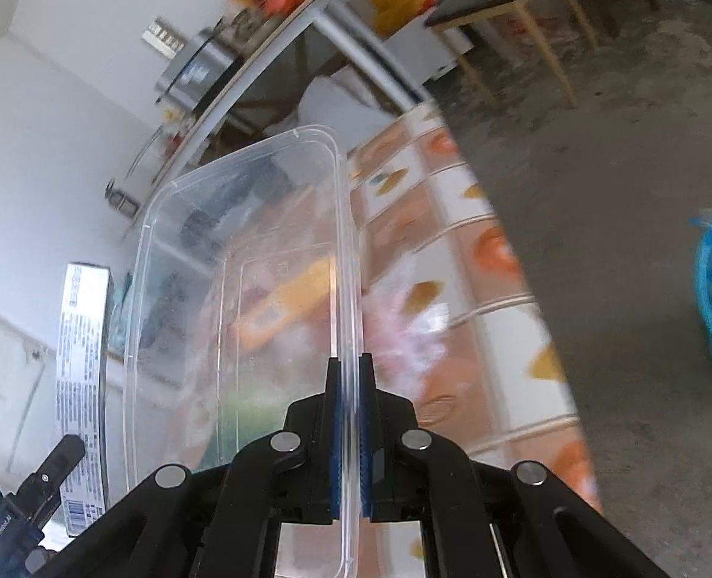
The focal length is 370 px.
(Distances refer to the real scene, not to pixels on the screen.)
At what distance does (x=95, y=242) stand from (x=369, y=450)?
2193mm

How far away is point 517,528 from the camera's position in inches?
2.26

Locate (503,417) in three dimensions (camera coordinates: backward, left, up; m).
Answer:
(-0.203, -0.090, -0.078)

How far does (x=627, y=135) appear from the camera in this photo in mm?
714

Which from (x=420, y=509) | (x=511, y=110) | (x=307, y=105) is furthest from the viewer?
(x=307, y=105)

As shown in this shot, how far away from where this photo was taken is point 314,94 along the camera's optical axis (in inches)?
56.82

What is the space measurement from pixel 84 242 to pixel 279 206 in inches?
81.83

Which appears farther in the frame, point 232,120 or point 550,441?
point 232,120

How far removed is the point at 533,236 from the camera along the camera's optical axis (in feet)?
2.729

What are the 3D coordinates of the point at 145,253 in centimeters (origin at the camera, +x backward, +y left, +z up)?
(-16.4, 10.6, 1.8)

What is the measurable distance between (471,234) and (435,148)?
16.8 centimetres

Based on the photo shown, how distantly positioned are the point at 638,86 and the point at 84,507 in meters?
1.370

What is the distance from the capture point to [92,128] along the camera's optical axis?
1.879m

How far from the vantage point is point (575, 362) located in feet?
2.015

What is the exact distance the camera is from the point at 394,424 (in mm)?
87

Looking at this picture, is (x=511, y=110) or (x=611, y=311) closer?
(x=611, y=311)

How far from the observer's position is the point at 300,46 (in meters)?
1.577

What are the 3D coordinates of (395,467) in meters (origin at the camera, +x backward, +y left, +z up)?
(-0.074, -0.009, -0.039)

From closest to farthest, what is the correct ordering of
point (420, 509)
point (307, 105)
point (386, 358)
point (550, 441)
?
point (420, 509) → point (550, 441) → point (386, 358) → point (307, 105)

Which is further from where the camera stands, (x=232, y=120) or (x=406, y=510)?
(x=232, y=120)

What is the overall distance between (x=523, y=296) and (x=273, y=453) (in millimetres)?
230

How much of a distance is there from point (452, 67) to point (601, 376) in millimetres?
1559

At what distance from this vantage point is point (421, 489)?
6.9 centimetres
